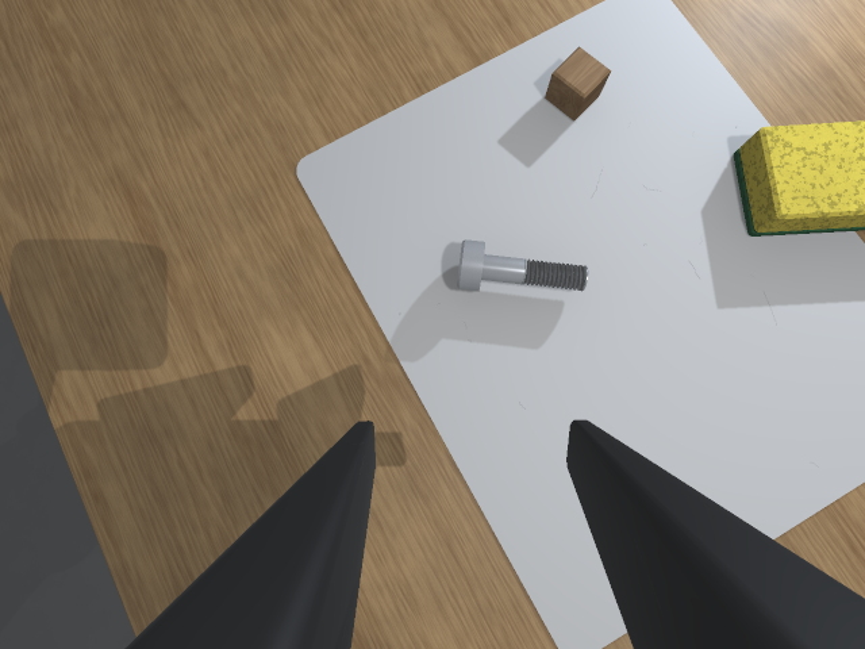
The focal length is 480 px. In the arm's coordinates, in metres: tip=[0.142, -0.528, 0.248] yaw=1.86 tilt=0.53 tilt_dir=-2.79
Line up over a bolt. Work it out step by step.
Bolt: at (514, 271)
Going straight down, the gripper lands at: (455, 427)
Gap right in the image ≈ 0.035 m
Gap up in the image ≈ 0.091 m
Image right, in the arm's axes = (cos(yaw), sin(yaw)) = (cos(1.86), sin(1.86)) = (-0.285, 0.958)
Image up, in the arm's axes = (-sin(yaw), cos(yaw)) = (-0.958, -0.285)
Move = gap right × image right + gap up × image up = 0.035 × (-0.285, 0.958) + 0.091 × (-0.958, -0.285) = (-0.097, 0.008) m
Goal = tip + move = (0.142, -0.528) + (-0.097, 0.008) = (0.045, -0.520) m
Distance to move = √((-0.097)² + 0.008²) = 0.097 m
Already lined up (within 0.02 m)? 0.097 ≥ 0.02, so no
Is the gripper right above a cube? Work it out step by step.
Cube: at (576, 83)
Going straight down, the gripper lands at: (455, 427)
Gap right in the image ≈ 0.078 m
Gap up in the image ≈ 0.212 m
Image right, in the arm's axes = (cos(yaw), sin(yaw)) = (cos(1.86), sin(1.86)) = (-0.285, 0.958)
Image up, in the arm's axes = (-sin(yaw), cos(yaw)) = (-0.958, -0.285)
Move = gap right × image right + gap up × image up = 0.078 × (-0.285, 0.958) + 0.212 × (-0.958, -0.285) = (-0.225, 0.014) m
Goal = tip + move = (0.142, -0.528) + (-0.225, 0.014) = (-0.083, -0.514) m
Distance to move = √((-0.225)² + 0.014²) = 0.225 m
Lined up (within 0.02 m)? 0.225 ≥ 0.02, so no
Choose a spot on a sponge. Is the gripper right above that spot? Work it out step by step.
Sponge: at (803, 179)
Going straight down, the gripper lands at: (455, 427)
Gap right in the image ≈ 0.205 m
Gap up in the image ≈ 0.142 m
Image right, in the arm's axes = (cos(yaw), sin(yaw)) = (cos(1.86), sin(1.86)) = (-0.285, 0.958)
Image up, in the arm's axes = (-sin(yaw), cos(yaw)) = (-0.958, -0.285)
Move = gap right × image right + gap up × image up = 0.205 × (-0.285, 0.958) + 0.142 × (-0.958, -0.285) = (-0.194, 0.156) m
Goal = tip + move = (0.142, -0.528) + (-0.194, 0.156) = (-0.052, -0.372) m
Distance to move = √((-0.194)² + 0.156²) = 0.249 m
Lined up (within 0.02 m)? 0.249 ≥ 0.02, so no
